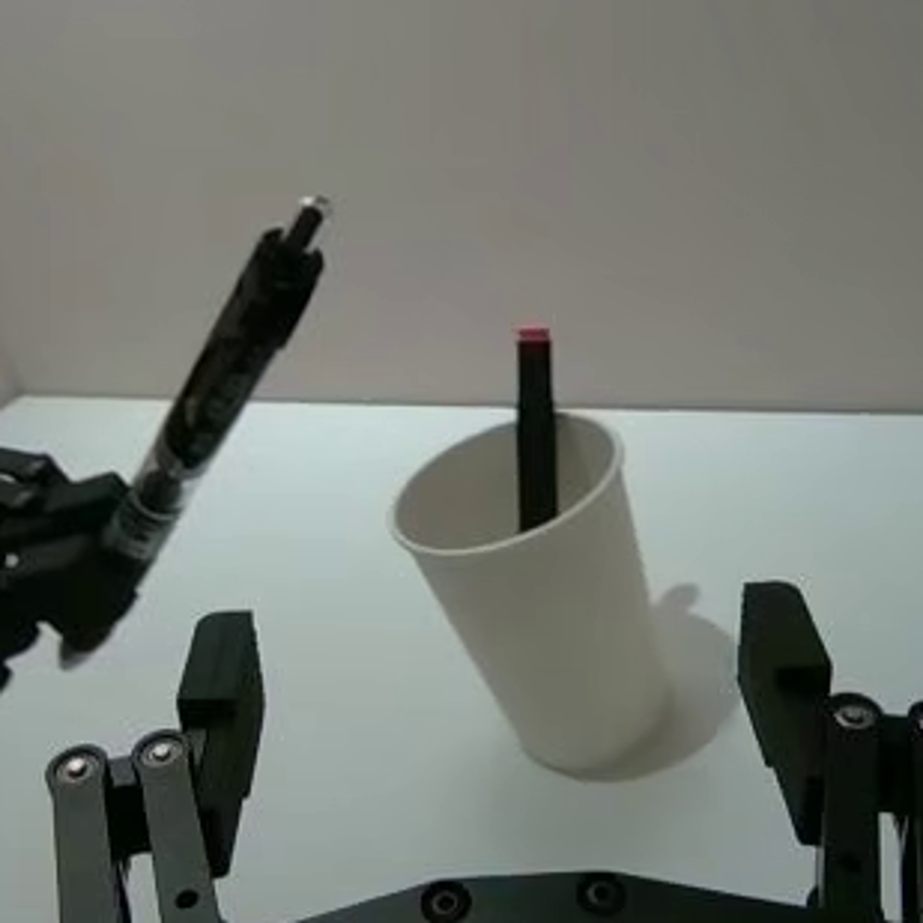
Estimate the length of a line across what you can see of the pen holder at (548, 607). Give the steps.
Real size: about 13.1 cm
Edges: (496, 429), (562, 769)
Size in pixels = sqrt((562 - 496)^2 + (769 - 429)^2) = 346 px
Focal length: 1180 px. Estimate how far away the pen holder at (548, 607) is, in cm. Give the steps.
Depth = focal length * real size / size in pixels = 1180 * 13.1 / 346 = 44.7 cm
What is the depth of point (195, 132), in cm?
76.7
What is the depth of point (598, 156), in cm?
61.3
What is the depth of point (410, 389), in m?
0.79
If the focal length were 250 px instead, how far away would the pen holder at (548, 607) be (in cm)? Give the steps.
Depth = focal length * real size / size in pixels = 250 * 13.1 / 346 = 9.5 cm
